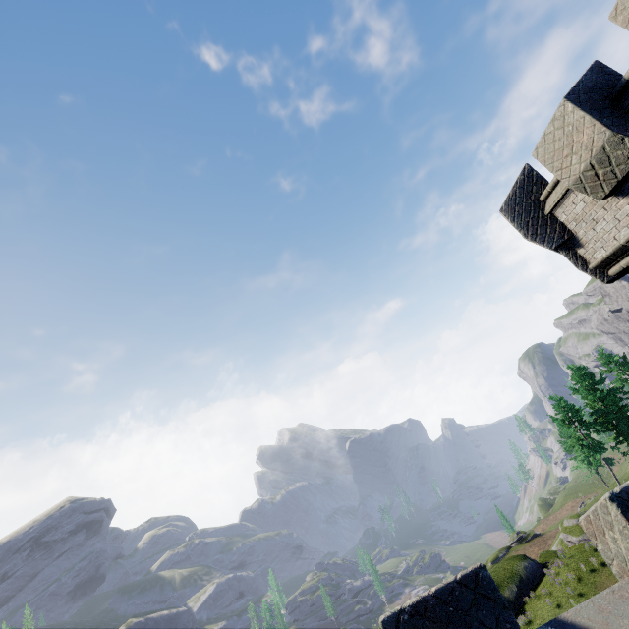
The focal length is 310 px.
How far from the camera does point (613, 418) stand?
34.0m

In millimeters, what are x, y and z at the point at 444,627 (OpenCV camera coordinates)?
(1416, 3404, 3420)

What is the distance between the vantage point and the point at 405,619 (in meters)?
3.49

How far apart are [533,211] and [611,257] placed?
210 centimetres

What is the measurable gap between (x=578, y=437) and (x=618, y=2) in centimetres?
4260

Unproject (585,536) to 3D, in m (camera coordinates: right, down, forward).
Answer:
(25.29, 20.70, 29.38)

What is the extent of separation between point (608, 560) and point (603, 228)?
6.48 meters

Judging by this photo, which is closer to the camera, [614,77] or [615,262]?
[614,77]

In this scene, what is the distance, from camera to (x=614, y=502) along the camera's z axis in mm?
3625

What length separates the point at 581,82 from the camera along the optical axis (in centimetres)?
619

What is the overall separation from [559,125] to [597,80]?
93cm

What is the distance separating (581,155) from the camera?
630cm

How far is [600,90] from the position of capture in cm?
602

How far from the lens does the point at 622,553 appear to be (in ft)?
12.7

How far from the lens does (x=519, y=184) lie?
8609 mm

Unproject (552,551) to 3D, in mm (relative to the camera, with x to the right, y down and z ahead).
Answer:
(24818, 24716, 32750)

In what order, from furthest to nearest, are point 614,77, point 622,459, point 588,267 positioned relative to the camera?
point 622,459
point 588,267
point 614,77

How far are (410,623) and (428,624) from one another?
0.65ft

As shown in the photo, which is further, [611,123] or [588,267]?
[588,267]

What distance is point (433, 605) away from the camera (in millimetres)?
3502

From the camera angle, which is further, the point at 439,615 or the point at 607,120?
the point at 607,120

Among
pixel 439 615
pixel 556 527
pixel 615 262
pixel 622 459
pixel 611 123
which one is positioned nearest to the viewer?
pixel 439 615

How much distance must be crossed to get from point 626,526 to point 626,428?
1656 inches
